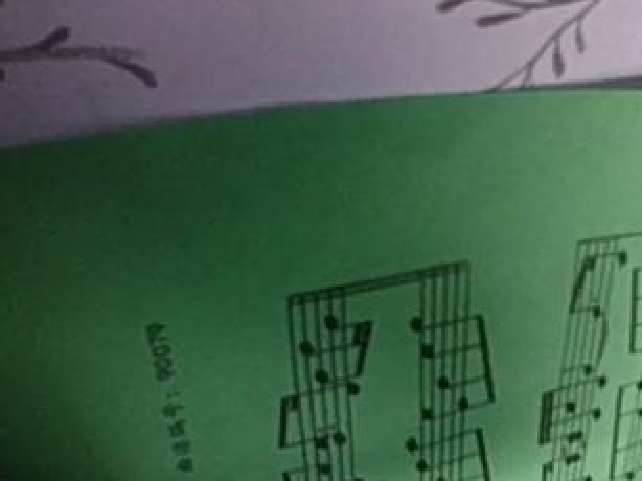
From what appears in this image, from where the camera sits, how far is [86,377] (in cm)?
7.7

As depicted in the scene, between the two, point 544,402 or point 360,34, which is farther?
point 544,402

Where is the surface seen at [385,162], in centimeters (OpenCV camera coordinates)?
(0.7, -0.9, 7.7)

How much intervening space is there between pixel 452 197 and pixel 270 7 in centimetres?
3.0

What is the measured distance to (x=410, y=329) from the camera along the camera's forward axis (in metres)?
0.086

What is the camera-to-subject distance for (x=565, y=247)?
3.43 inches

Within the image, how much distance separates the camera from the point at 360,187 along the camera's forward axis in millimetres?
78

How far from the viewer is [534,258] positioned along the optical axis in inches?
3.41

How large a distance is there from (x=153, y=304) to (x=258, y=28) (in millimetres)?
31

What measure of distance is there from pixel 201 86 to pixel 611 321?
0.064 metres

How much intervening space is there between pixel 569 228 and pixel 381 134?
29 mm

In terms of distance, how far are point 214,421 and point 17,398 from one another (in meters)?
0.024

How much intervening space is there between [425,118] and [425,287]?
0.020 metres

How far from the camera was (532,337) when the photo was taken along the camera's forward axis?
92 mm

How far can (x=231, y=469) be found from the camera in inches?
3.43

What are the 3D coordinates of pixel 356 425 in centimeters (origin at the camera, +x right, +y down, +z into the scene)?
(0.4, 2.4, 9.0)

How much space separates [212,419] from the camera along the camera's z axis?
0.084 metres

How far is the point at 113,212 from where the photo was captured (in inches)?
2.81

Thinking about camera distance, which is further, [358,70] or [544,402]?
[544,402]

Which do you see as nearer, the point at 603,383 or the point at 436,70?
the point at 436,70

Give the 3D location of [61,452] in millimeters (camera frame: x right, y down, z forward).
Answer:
(-32, 25, 79)
